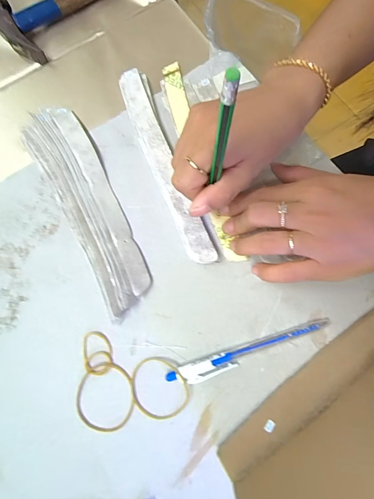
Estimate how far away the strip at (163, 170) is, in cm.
27.6
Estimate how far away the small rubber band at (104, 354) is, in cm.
24.0
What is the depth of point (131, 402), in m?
0.230
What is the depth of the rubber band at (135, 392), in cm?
23.3
